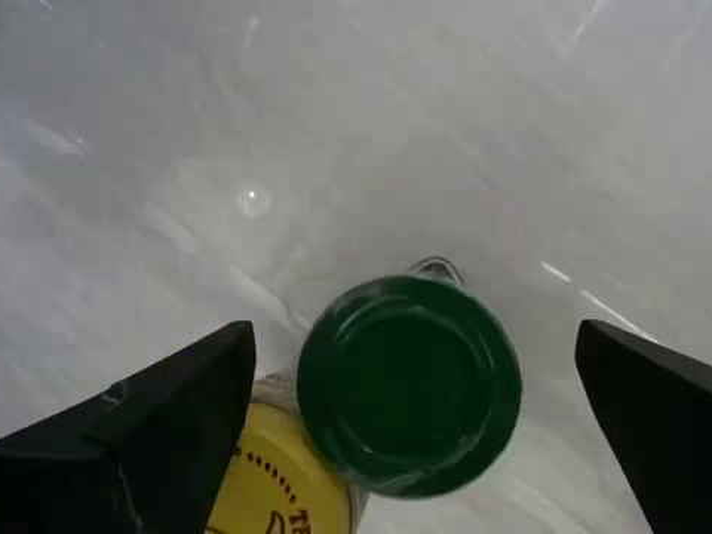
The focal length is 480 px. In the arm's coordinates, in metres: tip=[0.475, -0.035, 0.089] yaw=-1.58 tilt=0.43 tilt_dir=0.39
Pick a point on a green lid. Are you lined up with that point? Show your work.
Green lid: at (408, 381)
Going straight down, the gripper lands at: (427, 348)
Gap right in the image ≈ -0.003 m
Gap up in the image ≈ -0.005 m
Image right, in the arm's axes = (cos(yaw), sin(yaw)) = (cos(-1.58), sin(-1.58)) = (-0.009, -1.000)
Image up, in the arm's axes = (-sin(yaw), cos(yaw)) = (1.000, -0.009)
Move = gap right · image right + gap up · image up = -0.003 · (-0.009, -1.000) + (-0.005) · (1.000, -0.009) = (-0.005, 0.003) m
Target = tip + move = (0.475, -0.035) + (-0.005, 0.003) = (0.470, -0.032) m
Distance to move = √((-0.005)² + 0.003²) = 0.006 m
Lined up (within 0.02 m)? 0.006 < 0.02, so yes
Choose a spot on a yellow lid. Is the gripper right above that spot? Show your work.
Yellow lid: at (281, 475)
Going straight down, the gripper lands at: (427, 348)
Gap right in the image ≈ -0.030 m
Gap up in the image ≈ -0.025 m
Image right, in the arm's axes = (cos(yaw), sin(yaw)) = (cos(-1.58), sin(-1.58)) = (-0.009, -1.000)
Image up, in the arm's axes = (-sin(yaw), cos(yaw)) = (1.000, -0.009)
Move = gap right · image right + gap up · image up = -0.030 · (-0.009, -1.000) + (-0.025) · (1.000, -0.009) = (-0.025, 0.030) m
Target = tip + move = (0.475, -0.035) + (-0.025, 0.030) = (0.450, -0.005) m
Distance to move = √((-0.025)² + 0.030²) = 0.039 m
Lined up (within 0.02 m)? 0.039 ≥ 0.02, so no
